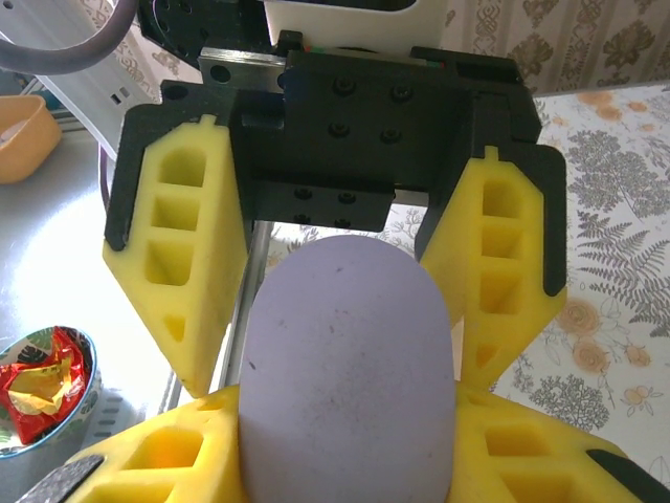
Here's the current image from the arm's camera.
distance from camera to the grey ledge located at x=63, y=252 in m? Reply in plain English.
Answer:
The depth is 0.555 meters.
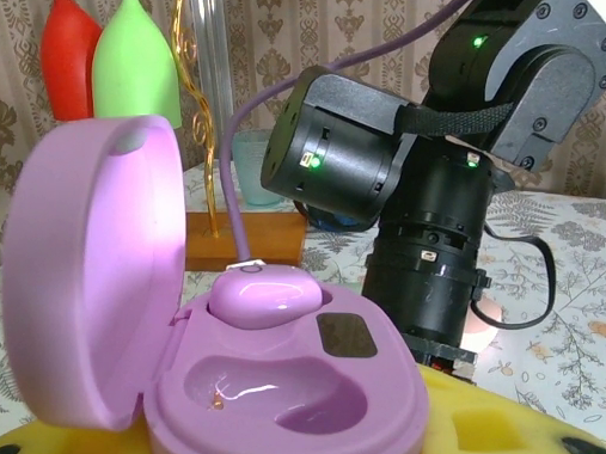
distance from camera to pixel x=63, y=93 in m? Reply in plain English.
Answer:
The depth is 0.448 meters.
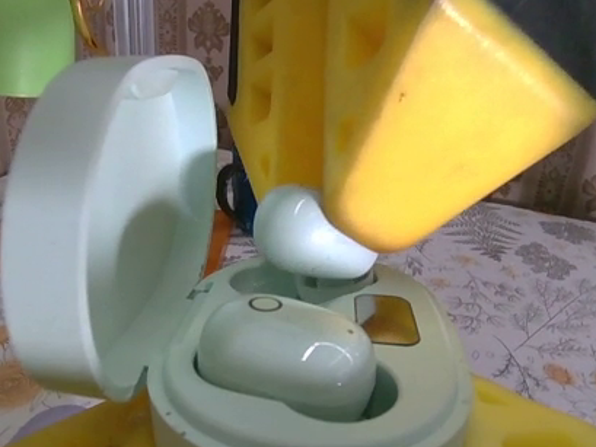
distance from camera to the mint charging case located at x=314, y=430 in m? Reply in plain English.
Answer:
The depth is 0.056 meters.
